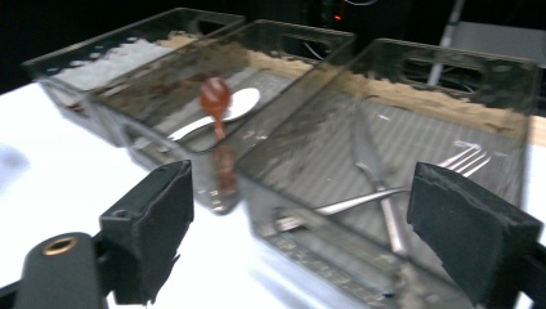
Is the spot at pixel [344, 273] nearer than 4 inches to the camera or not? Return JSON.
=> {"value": false}
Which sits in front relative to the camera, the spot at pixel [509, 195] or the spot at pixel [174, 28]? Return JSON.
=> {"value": "spot at pixel [509, 195]"}
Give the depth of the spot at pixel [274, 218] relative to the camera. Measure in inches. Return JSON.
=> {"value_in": 7.4}
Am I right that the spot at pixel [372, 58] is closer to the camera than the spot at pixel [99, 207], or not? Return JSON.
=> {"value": false}
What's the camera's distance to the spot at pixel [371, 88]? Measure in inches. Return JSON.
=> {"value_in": 14.2}
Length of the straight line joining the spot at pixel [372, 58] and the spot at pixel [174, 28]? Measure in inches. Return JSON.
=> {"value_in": 14.2}
